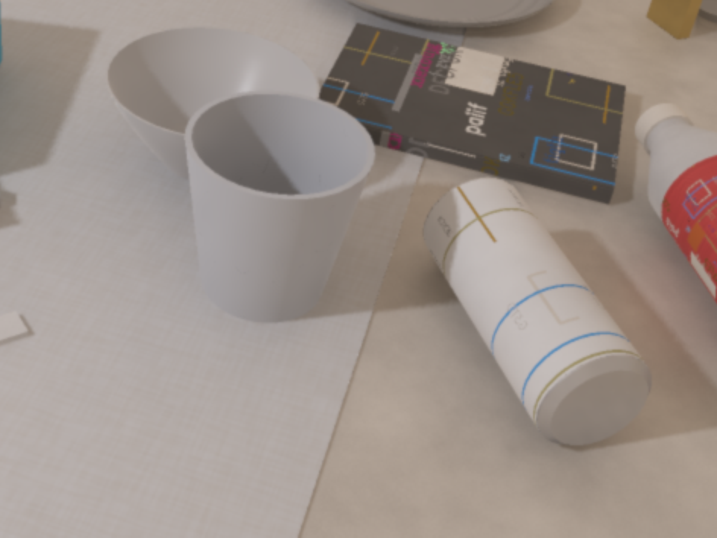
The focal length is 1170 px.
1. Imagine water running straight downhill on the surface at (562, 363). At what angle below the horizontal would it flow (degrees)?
42°
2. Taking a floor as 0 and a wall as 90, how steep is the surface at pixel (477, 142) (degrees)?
0°
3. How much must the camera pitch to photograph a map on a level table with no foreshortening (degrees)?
51°
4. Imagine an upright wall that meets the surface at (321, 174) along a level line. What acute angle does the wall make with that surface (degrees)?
9°
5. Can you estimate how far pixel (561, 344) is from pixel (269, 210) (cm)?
13.5 centimeters
